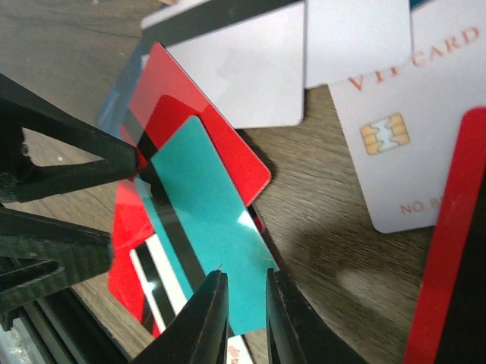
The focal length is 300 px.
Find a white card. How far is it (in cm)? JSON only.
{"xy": [357, 37], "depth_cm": 8.3}
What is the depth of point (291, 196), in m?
0.101
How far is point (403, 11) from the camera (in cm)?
7.6
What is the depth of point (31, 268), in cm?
9.7
